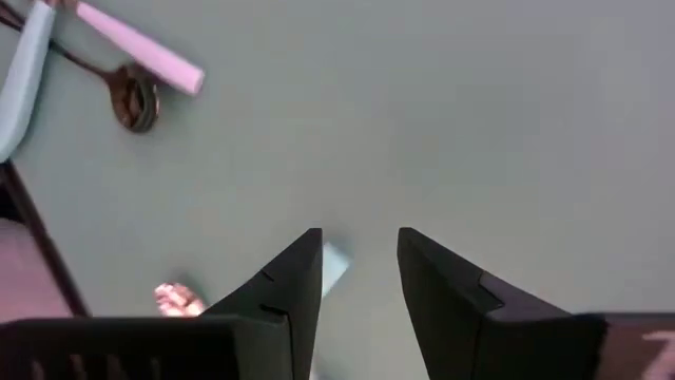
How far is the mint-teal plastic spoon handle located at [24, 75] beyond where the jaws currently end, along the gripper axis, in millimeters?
Approx. 125 millimeters

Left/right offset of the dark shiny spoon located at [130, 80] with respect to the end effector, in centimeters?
12.8 centimeters left

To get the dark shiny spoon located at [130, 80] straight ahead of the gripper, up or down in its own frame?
Up

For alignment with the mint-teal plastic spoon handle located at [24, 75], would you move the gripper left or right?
Left

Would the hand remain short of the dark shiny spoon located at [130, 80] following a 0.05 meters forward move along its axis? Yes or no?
Yes

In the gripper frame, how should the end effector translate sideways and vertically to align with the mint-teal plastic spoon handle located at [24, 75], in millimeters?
201 millimeters left and 48 millimeters up

